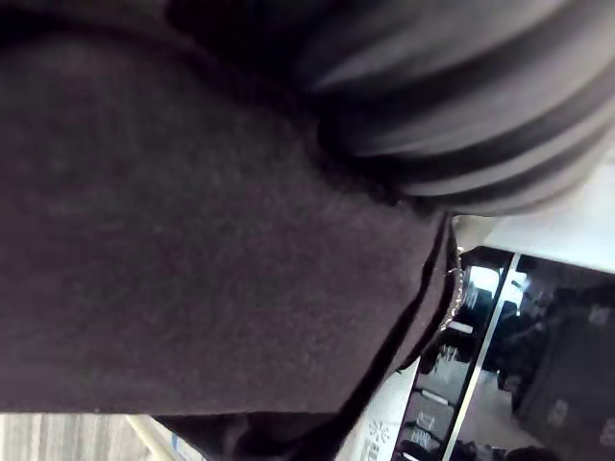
From the look of it, pixel (x=85, y=44) is 35mm from the camera.
The range from the camera to pixel (x=348, y=222) is 60mm.
The distance separating pixel (x=596, y=267) and pixel (x=70, y=347) is roughly 166mm.
The estimated depth of pixel (x=519, y=49) from the camera is 38mm.
